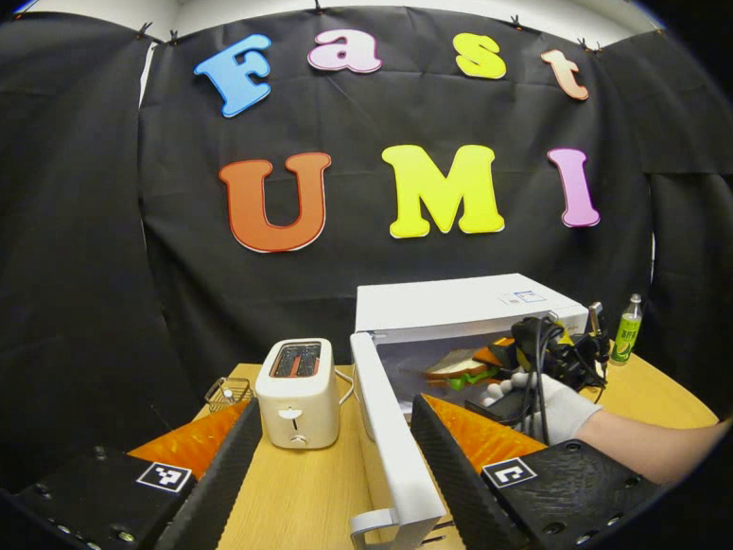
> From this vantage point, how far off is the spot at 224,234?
Roughly 72.6 centimetres from the viewpoint.
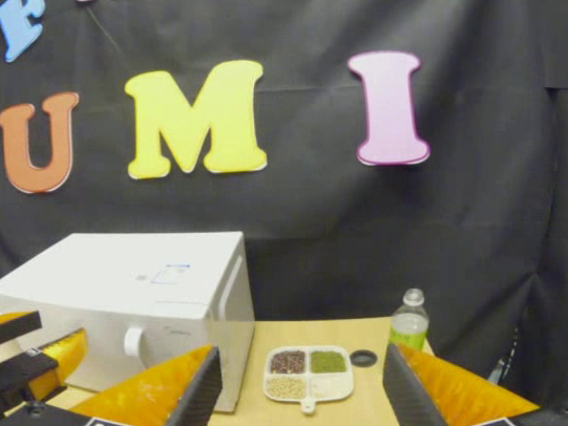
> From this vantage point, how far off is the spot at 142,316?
Roughly 39.1 centimetres from the viewpoint.
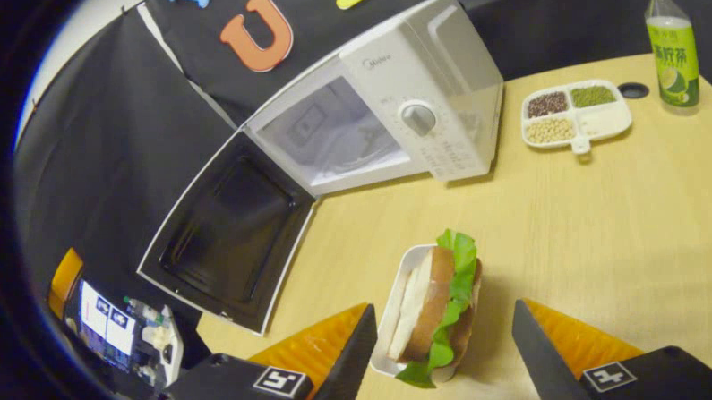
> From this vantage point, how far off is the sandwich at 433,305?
Roughly 15.3 centimetres from the viewpoint.
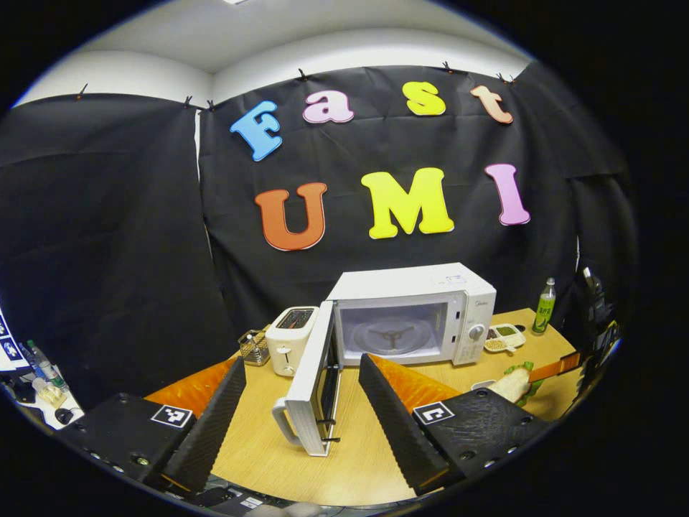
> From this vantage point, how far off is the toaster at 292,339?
Roughly 50.0 centimetres from the viewpoint.
